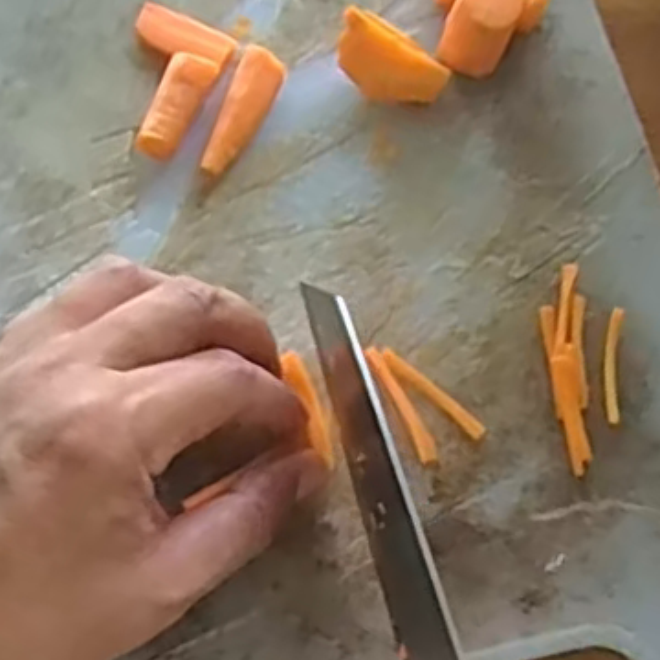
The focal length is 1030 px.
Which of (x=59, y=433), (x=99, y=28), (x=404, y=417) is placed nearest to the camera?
(x=59, y=433)

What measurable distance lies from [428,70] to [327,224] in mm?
64

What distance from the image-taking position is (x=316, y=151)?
0.36 m

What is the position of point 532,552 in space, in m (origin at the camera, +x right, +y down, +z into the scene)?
(0.062, 0.068, 0.313)

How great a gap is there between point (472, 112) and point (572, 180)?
0.141 ft

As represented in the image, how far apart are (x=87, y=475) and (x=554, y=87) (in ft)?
0.74

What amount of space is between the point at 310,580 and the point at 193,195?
0.441 feet

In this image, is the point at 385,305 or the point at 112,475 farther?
the point at 385,305

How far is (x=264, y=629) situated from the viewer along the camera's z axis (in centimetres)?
30.1

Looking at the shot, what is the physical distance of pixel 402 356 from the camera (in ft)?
1.10

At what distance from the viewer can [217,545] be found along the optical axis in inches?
11.06

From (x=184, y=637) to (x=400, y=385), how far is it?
0.10 m

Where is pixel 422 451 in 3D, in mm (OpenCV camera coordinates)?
(29, 38, 322)

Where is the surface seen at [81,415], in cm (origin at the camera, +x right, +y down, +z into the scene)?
(-5.9, 2.0, 24.6)

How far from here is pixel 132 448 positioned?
0.814 ft

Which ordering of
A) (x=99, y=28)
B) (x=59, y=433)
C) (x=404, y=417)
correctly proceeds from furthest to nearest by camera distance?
(x=99, y=28), (x=404, y=417), (x=59, y=433)

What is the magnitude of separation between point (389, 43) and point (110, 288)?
13.6 cm

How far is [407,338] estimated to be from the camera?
1.104ft

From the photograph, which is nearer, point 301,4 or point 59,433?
point 59,433

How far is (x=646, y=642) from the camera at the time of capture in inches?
12.06

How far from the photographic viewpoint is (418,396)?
0.33m

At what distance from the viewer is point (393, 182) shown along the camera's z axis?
0.36m
